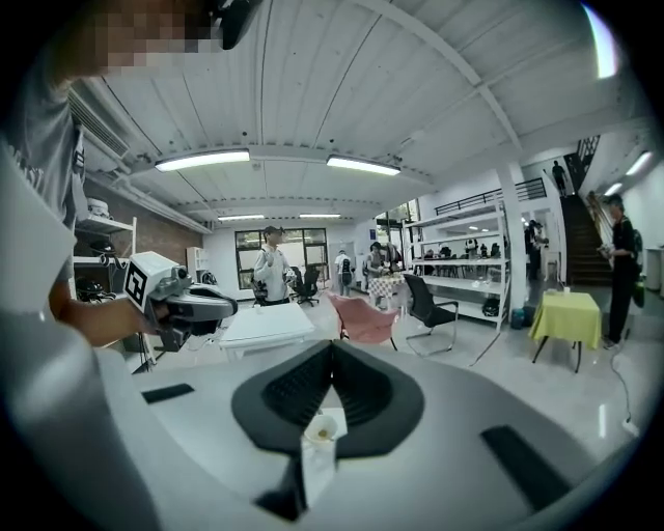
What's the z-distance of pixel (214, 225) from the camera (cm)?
439.1 cm
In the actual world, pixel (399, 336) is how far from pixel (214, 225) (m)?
5.882 m
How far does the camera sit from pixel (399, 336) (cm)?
206.8 cm
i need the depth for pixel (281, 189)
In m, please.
3.084 m
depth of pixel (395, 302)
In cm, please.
292.9 cm
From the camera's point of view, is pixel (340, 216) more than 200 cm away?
yes
